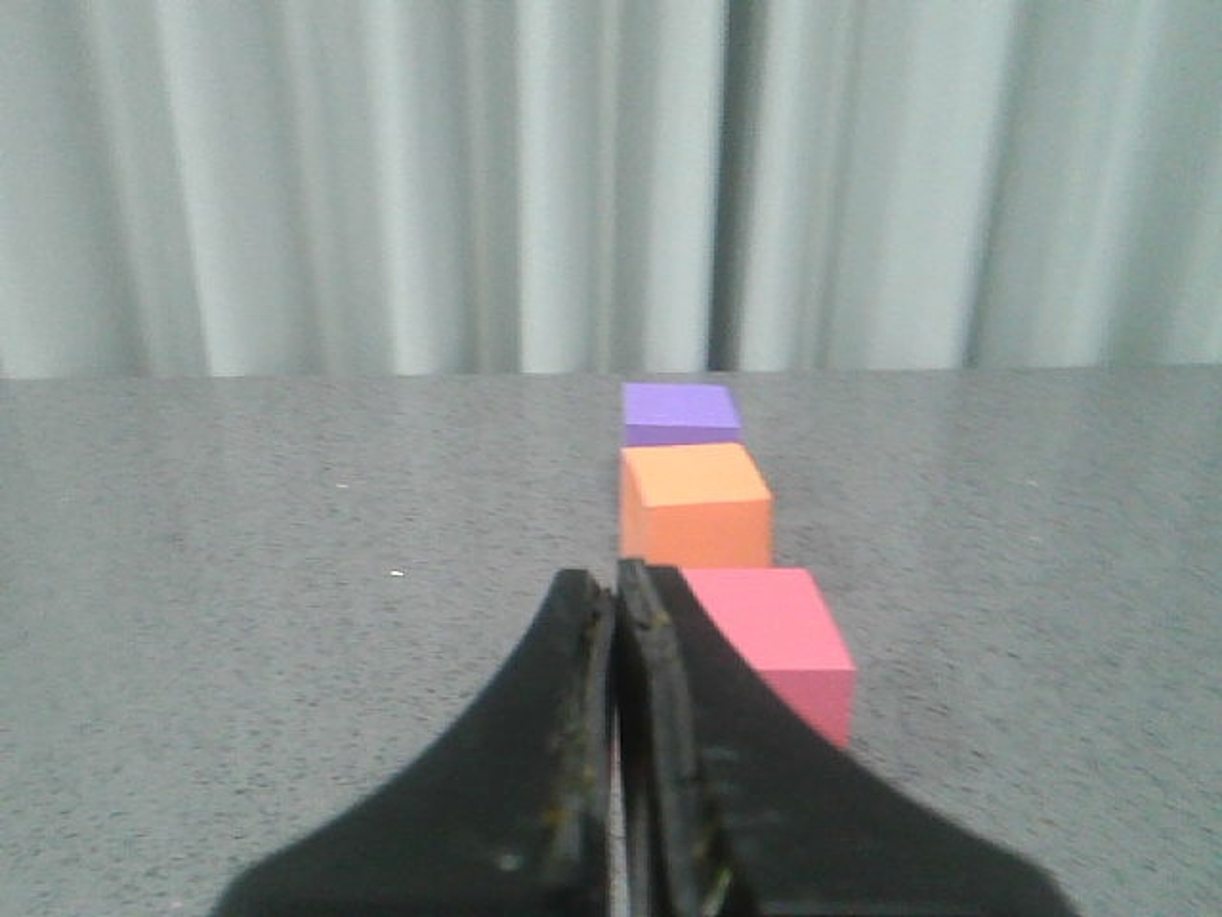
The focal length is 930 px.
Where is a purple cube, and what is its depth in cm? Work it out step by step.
Pixel: (663, 411)
Endpoints: (625, 414), (736, 414)
Span in pixels = 736 − 625 = 111 px
Actual span ≈ 6.0 cm
Distance = focal length × actual span / span in pixels = 930 × 6.0 / 111 = 50.3 cm
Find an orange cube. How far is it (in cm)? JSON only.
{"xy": [694, 501], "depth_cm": 41.3}
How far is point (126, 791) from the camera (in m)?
0.33
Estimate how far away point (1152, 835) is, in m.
0.33
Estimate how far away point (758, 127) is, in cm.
68.7
